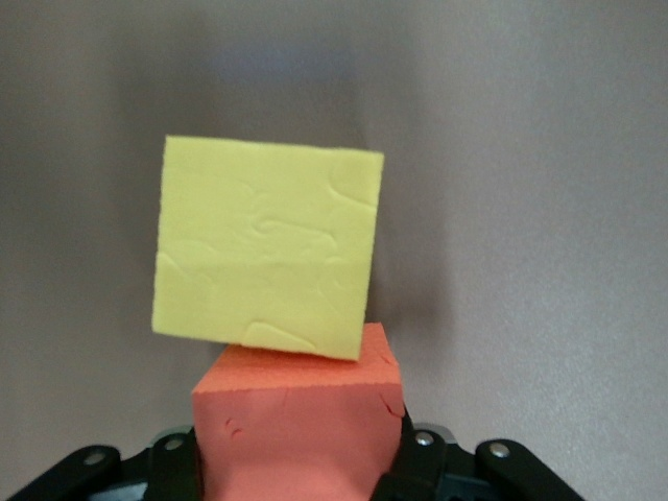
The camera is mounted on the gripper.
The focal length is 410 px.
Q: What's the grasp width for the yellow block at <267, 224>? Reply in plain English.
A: Best guess: 6.2 cm.
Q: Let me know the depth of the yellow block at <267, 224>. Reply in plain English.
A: Close to 11.4 cm.
